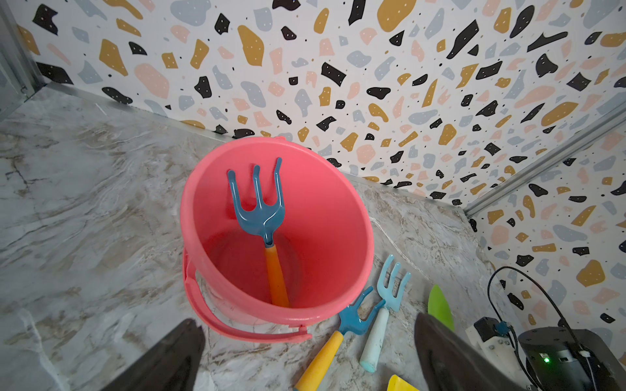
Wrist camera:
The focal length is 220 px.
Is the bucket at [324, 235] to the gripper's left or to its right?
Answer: right
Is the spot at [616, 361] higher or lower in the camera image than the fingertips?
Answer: lower
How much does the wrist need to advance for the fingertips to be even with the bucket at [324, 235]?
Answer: 0.217 meters
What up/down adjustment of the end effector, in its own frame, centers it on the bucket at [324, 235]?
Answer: down 0.105 meters
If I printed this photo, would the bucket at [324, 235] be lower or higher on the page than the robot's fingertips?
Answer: higher
